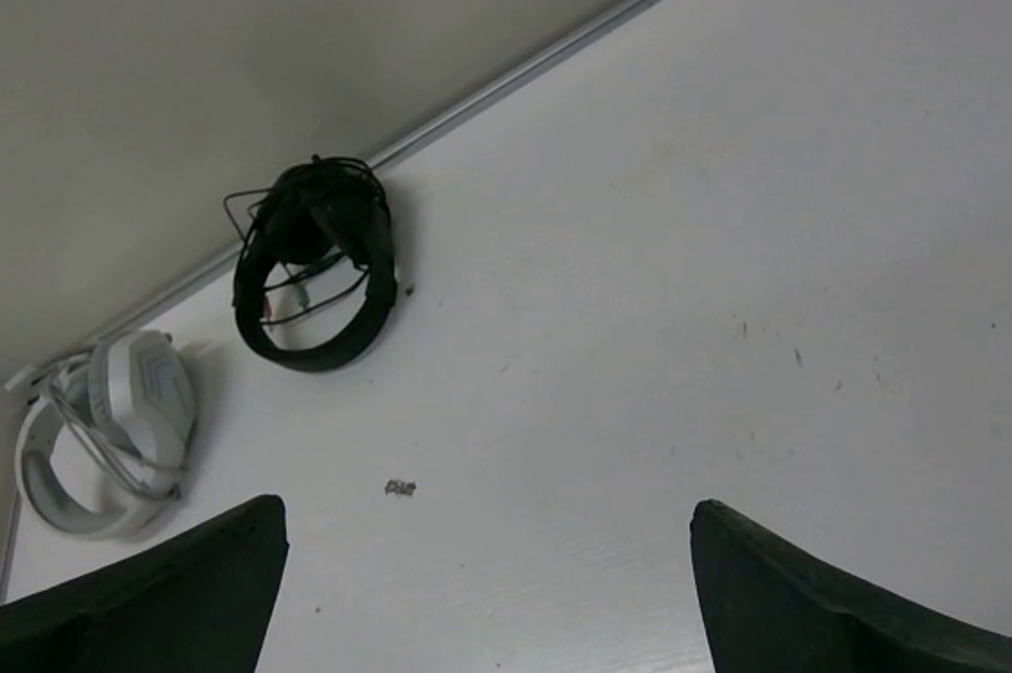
Width-wise, the headphones at <123, 393> comes in at 0.188m.
As far as I can tell, the headphones at <123, 393> are 0.596m from the camera.
